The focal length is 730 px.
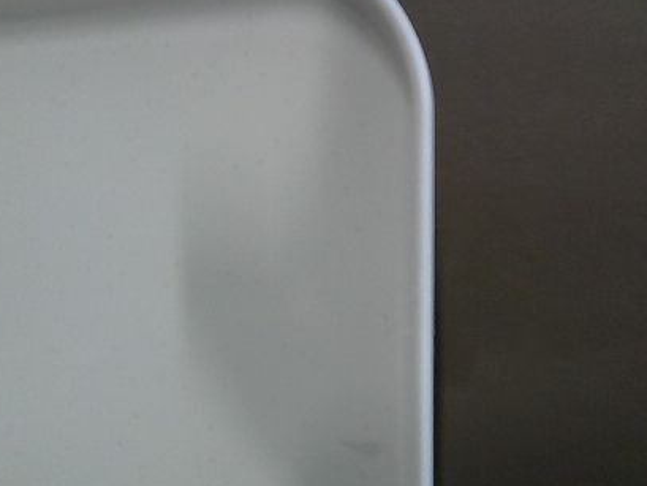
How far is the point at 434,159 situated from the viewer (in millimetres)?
215

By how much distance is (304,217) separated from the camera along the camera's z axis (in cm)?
19.1

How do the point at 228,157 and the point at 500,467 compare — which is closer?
the point at 228,157

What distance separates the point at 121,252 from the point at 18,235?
0.108 ft

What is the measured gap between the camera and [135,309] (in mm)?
204

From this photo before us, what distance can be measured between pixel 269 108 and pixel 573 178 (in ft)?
0.280

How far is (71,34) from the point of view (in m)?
0.209

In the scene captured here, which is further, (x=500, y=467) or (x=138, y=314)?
(x=500, y=467)

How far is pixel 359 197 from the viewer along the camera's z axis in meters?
0.187

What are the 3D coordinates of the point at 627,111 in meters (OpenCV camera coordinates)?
(0.081, -0.035, 0.191)

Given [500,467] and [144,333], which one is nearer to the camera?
[144,333]

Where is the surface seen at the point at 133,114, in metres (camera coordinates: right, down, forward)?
(-0.052, -0.035, 0.203)

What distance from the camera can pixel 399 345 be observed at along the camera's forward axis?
18.5cm

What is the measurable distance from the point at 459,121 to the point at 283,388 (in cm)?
9.1

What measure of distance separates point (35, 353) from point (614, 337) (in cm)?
16.4

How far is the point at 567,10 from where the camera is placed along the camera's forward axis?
192 mm

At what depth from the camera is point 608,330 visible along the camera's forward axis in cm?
20.3

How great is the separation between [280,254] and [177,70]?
0.189 feet

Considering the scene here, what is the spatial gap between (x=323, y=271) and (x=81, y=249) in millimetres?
70

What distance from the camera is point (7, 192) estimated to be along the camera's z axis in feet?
0.704

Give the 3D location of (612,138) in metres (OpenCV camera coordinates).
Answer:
(0.078, -0.028, 0.193)
